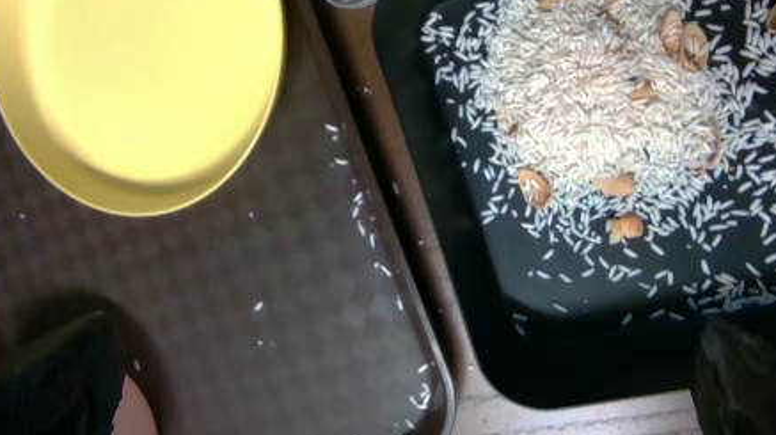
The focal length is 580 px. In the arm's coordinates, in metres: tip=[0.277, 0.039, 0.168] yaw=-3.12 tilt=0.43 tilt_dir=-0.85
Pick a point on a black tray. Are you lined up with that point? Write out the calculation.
Black tray: pixel (579, 361)
Going straight down, the gripper lands at: (513, 195)
Offset right in the picture: about 0.032 m
Offset up in the picture: about -0.073 m
Picture right, in the arm's axes = (cos(yaw), sin(yaw)) = (cos(-3.12), sin(-3.12)) = (-1.000, -0.022)
Picture up, in the arm's axes = (-sin(yaw), cos(yaw)) = (0.022, -1.000)
Move = offset right * picture right + offset up * picture up = 0.032 * (-1.000, -0.022) + (-0.073) * (0.022, -1.000) = (-0.034, 0.072) m
Goal = tip + move = (0.277, 0.039) + (-0.034, 0.072) = (0.243, 0.111) m
Distance to move = sqrt((-0.034)^2 + 0.072^2) = 0.080 m
Lined up (within 0.02 m)? 0.080 >= 0.02, so no
